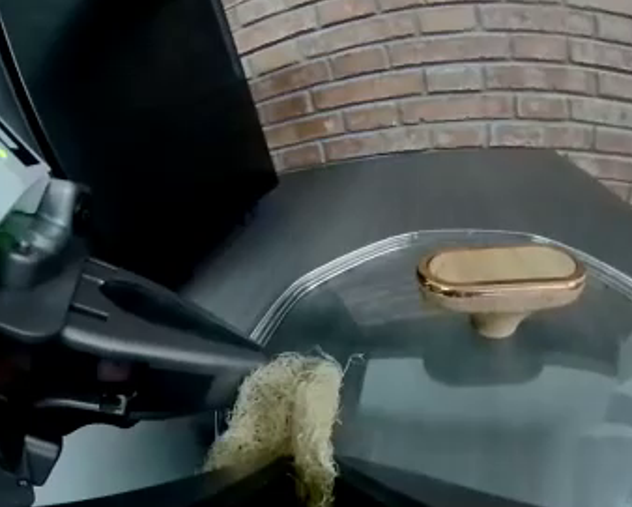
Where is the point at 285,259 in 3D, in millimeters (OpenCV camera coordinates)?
(-35, 6, 319)

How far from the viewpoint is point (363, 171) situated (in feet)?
1.852

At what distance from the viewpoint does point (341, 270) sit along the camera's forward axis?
26.2 cm

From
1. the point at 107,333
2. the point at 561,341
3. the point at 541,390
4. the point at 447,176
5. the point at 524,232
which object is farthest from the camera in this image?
the point at 447,176

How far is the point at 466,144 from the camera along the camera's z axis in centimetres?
57.9

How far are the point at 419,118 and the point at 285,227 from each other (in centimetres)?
41.2

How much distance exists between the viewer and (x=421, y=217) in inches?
13.03

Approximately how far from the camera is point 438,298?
11.0cm

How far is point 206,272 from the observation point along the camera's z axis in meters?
0.345

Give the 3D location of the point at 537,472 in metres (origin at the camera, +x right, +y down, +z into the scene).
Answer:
(0.103, 0.093, 0.083)

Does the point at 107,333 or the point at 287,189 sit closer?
the point at 107,333

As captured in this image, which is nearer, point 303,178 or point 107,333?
point 107,333

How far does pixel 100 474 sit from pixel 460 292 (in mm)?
245

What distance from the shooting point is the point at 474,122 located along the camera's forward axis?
21.72 inches

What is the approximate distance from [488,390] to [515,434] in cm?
2.9

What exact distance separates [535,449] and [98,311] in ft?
0.640

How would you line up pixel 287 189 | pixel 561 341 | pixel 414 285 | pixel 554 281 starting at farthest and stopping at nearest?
pixel 287 189 → pixel 414 285 → pixel 561 341 → pixel 554 281

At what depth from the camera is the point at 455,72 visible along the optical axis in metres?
0.516

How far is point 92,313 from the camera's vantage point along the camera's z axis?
79 mm

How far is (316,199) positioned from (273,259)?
187 millimetres

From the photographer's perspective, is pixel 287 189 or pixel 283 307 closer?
pixel 283 307

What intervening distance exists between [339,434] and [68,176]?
11.58 inches

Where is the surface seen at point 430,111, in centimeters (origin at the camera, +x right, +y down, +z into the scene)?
(24.1, -31.0, 57.2)
